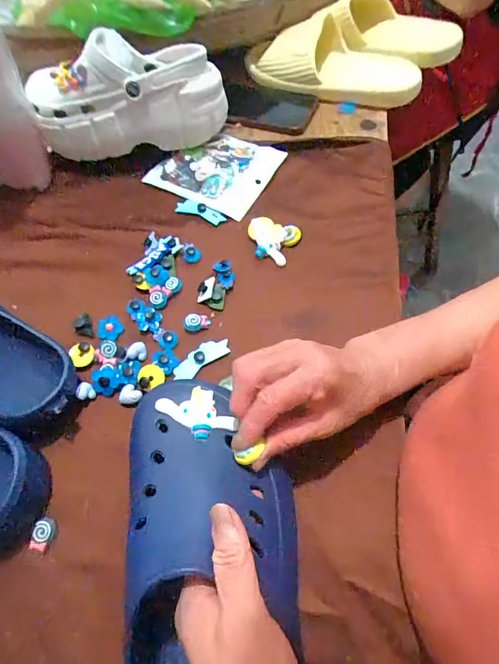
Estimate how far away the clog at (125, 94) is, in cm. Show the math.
Edge pixels: (29, 103), (222, 77)
True size ≈ 23.4 cm
Apparent size = √((222 - 29)² + (103 - 77)²) = 195 px
Focal length ≈ 420 px
Depth = focal length · true size / apparent size = 420 · 23.4 / 195 = 50.4 cm
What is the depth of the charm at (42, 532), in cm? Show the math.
Edge pixels: (48, 517), (38, 552)
True size ≈ 2.8 cm
Apparent size = √((48 - 38)² + (552 - 517)²) = 36 px
Depth = focal length · true size / apparent size = 420 · 2.8 / 36 = 32.7 cm
